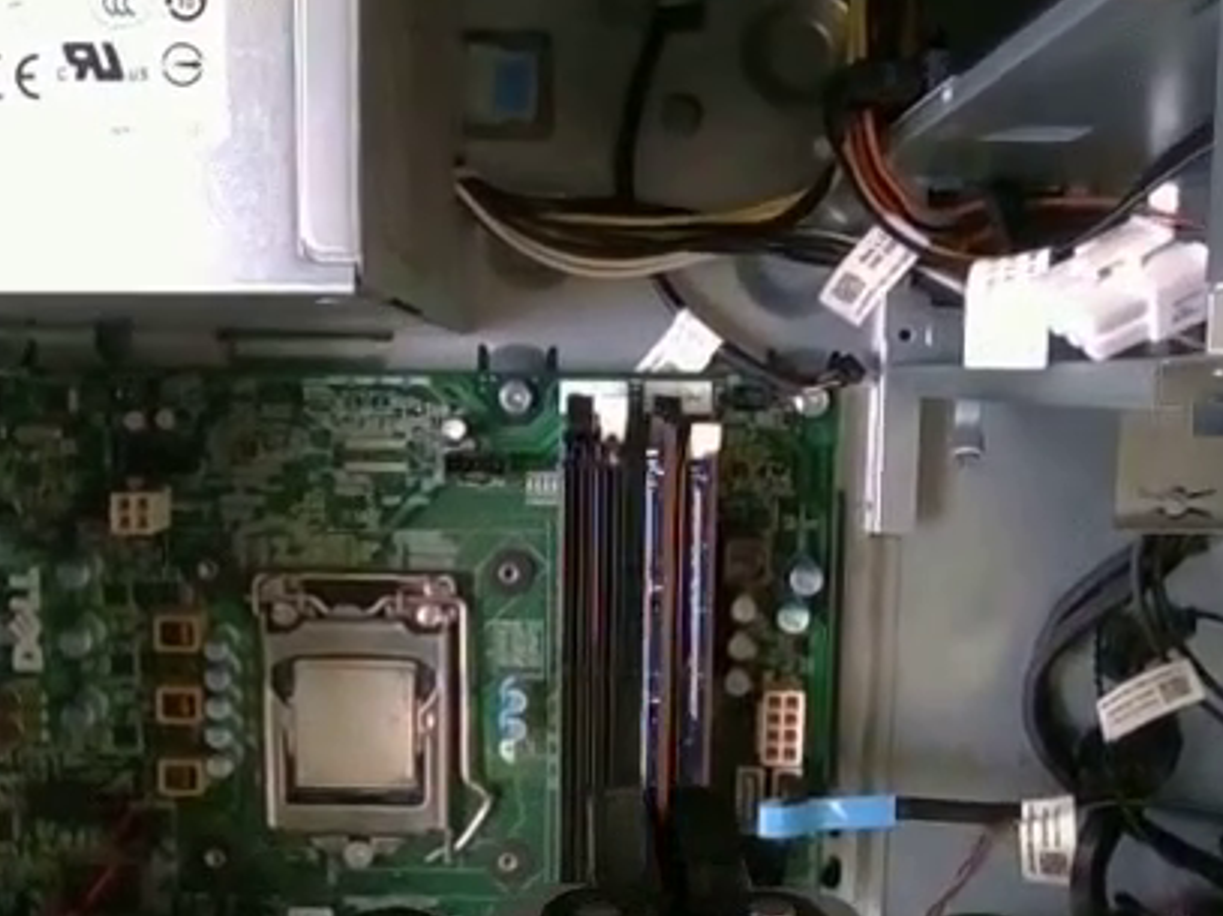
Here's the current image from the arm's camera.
Width across the CPU socket, please. (Unit: cm) No need to be exact. Just the number. 5
What depth does the camera see the CPU socket at, in cm? No need to be exact. Just the number. 29
